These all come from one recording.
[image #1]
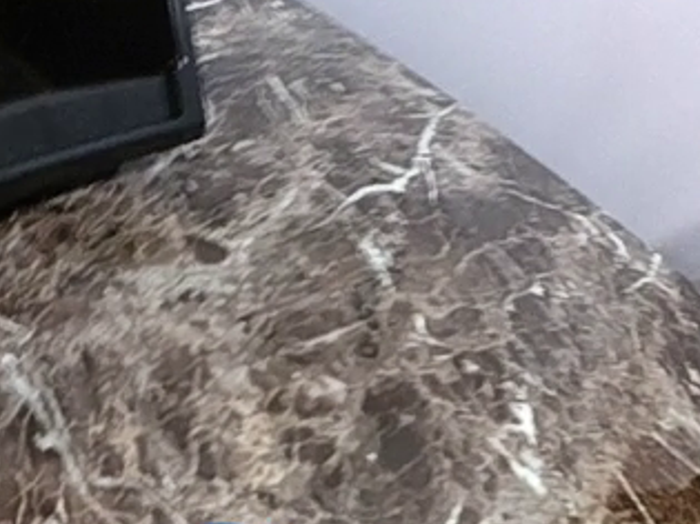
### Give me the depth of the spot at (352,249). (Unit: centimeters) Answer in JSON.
{"estimate_cm": 31.2}

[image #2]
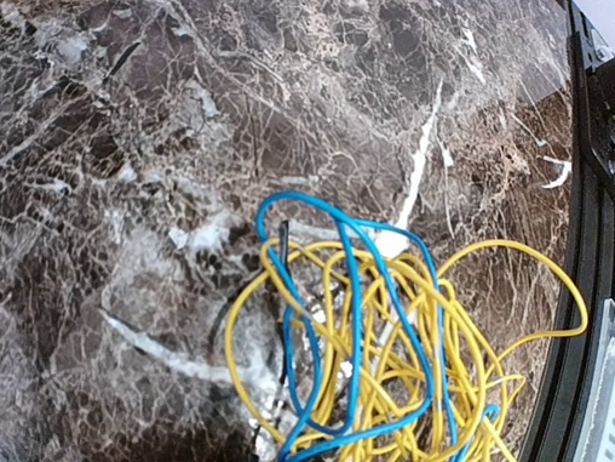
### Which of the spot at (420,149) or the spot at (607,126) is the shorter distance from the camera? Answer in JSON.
{"estimate": "spot at (420,149)"}

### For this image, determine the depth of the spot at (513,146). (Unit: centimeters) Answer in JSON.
{"estimate_cm": 21.1}

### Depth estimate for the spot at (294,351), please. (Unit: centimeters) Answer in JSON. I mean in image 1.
{"estimate_cm": 25.0}

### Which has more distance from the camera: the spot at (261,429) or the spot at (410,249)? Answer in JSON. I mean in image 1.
{"estimate": "spot at (410,249)"}

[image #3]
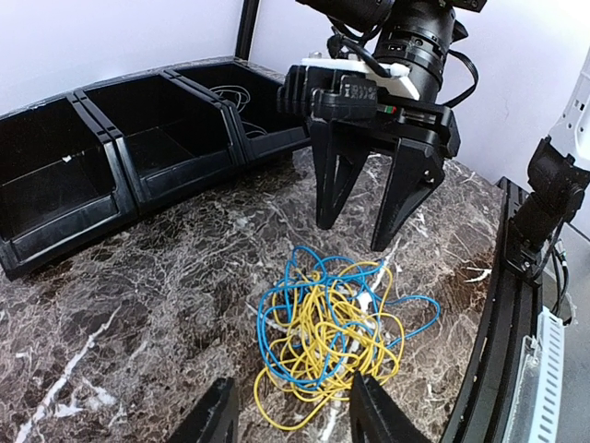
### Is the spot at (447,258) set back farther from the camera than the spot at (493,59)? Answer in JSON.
{"estimate": false}

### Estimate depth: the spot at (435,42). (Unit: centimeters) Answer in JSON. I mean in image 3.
{"estimate_cm": 18.4}

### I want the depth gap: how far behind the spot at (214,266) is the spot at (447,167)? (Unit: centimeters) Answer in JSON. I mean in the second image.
{"estimate_cm": 5.9}

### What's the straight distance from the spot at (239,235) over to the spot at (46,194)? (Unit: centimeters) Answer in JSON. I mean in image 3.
{"estimate_cm": 21.2}

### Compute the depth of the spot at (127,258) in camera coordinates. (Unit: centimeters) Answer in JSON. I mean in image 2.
{"estimate_cm": 10.7}

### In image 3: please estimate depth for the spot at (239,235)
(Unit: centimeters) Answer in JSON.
{"estimate_cm": 28.3}

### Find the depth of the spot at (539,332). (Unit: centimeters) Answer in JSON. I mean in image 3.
{"estimate_cm": 25.4}

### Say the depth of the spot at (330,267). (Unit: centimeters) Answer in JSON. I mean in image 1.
{"estimate_cm": 29.5}

